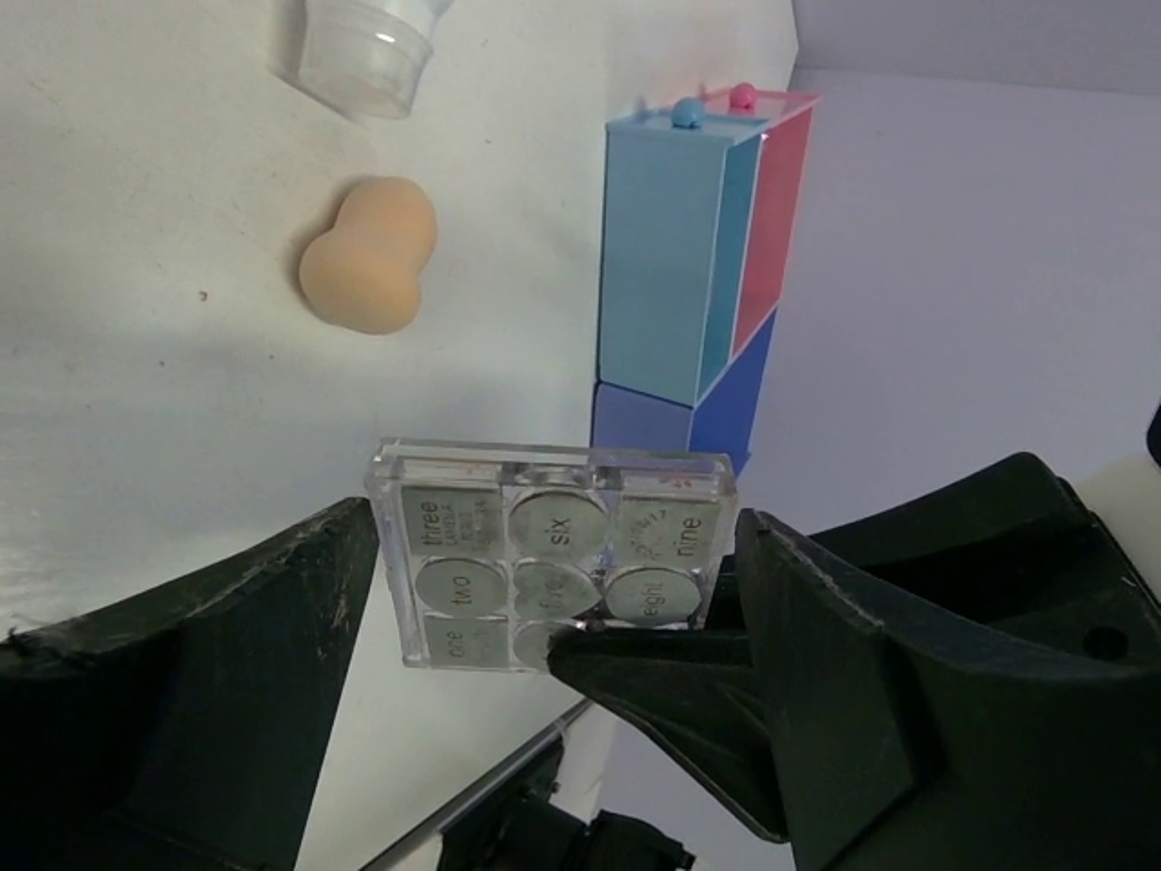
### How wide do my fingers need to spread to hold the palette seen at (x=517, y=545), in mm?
I'd say 69 mm.

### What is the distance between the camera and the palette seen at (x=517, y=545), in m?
It's roughly 0.144 m from the lens.

